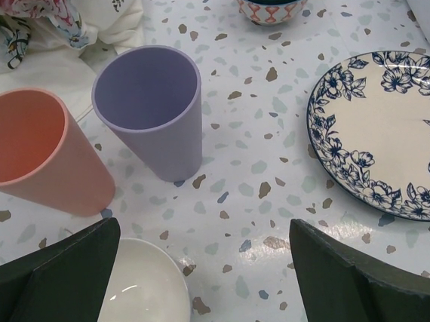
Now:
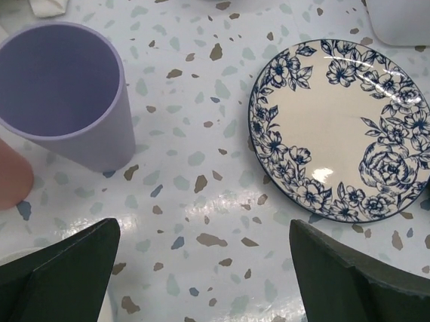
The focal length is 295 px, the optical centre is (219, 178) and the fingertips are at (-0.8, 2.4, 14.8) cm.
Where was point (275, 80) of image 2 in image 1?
[330, 92]
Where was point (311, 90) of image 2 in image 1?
[366, 99]
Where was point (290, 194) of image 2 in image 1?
[356, 194]
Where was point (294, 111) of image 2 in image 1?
[351, 118]
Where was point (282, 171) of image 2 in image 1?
[346, 174]
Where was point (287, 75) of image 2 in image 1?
[341, 86]
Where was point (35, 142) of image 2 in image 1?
[123, 138]
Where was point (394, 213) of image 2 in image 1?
out of view
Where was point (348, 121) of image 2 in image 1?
[410, 124]
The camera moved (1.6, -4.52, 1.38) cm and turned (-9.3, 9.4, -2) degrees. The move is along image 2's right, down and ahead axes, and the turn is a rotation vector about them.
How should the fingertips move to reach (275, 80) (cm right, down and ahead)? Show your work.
Same point in image 1: (330, 92)
Lens distortion: small
Without the rotation = (330, 92) rotated by (9.3, -9.4, 2) degrees = (286, 46)
Parallax in y = 46 - 80 = -34 px
Pixels from centre = 46 - 178 = -132 px
Depth = (focal length * move down - pixels from centre * move ahead) / parallax = (295 * (-4.52) - (-132) * 1.38) / (-34) = (-1333.4 - (-182.16)) / (-34) = -1151.24 / (-34) = 33.9 cm
Right of the camera = (x - centre x) * depth / focal length = (275 - 219) * 33.9 / 295 = 6.4 cm
Down from the camera = (y - centre y) * depth / focal length = (80 - 178) * 33.9 / 295 = -11.3 cm
Offset = (right, down, depth) - fingertips = (6.4, -11.3, 33.9) - (-0.8, 2.4, 14.8) = (7.2, -13.7, 19.1) cm
Would the fingertips close on that exact spot? no
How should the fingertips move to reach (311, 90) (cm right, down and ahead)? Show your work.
Same point in image 1: (366, 99)
Lens distortion: small
Without the rotation = (366, 99) rotated by (9.3, -9.4, 2) degrees = (319, 57)
Parallax in y = 57 - 90 = -33 px
Pixels from centre = 57 - 178 = -121 px
Depth = (focal length * move down - pixels from centre * move ahead) / parallax = (295 * (-4.52) - (-121) * 1.38) / (-33) = (-1333.4 - (-166.98)) / (-33) = -1166.42 / (-33) = 35.3 cm
Right of the camera = (x - centre x) * depth / focal length = (311 - 219) * 35.3 / 295 = 11.0 cm
Down from the camera = (y - centre y) * depth / focal length = (90 - 178) * 35.3 / 295 = -10.5 cm
Offset = (right, down, depth) - fingertips = (11.0, -10.5, 35.3) - (-0.8, 2.4, 14.8) = (11.8, -12.9, 20.5) cm
Would the fingertips close on that exact spot? no
